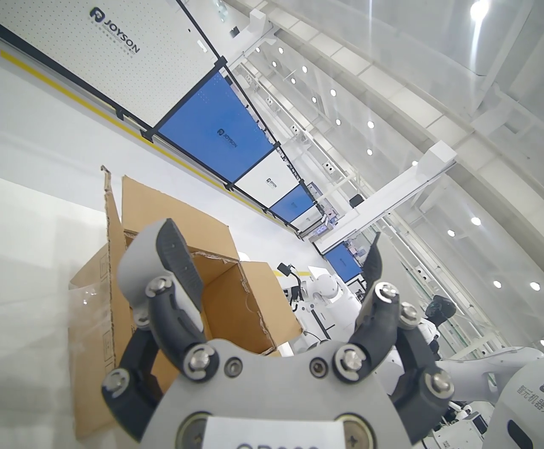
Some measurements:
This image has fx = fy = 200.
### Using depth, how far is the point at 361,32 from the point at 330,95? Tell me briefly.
1.87 m or so.

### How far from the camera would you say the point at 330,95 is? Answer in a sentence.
It's about 6.06 m away.

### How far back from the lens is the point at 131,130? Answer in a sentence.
I'd say 1.98 m.

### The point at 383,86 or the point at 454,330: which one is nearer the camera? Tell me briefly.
the point at 383,86

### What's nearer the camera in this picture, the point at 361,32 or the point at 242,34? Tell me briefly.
Should be the point at 361,32.

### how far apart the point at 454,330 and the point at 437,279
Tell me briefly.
About 1.54 m apart.

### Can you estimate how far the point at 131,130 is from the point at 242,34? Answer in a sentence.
That's roughly 5.65 m.

